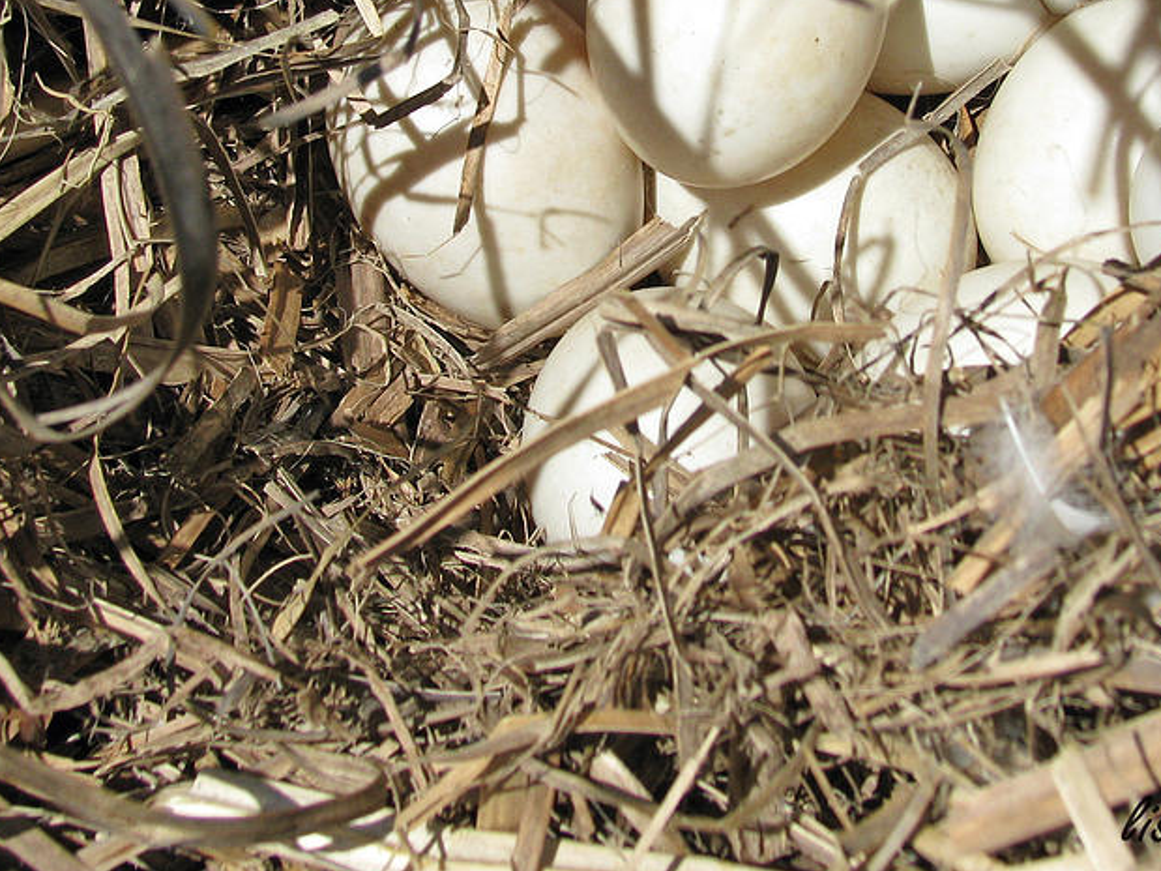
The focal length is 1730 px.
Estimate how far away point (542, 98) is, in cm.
31.3
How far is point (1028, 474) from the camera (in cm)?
24.0
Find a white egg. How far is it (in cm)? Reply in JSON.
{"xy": [729, 8], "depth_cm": 28.6}
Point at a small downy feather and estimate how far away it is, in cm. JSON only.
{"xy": [1038, 478], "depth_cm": 23.9}
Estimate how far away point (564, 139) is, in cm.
31.3
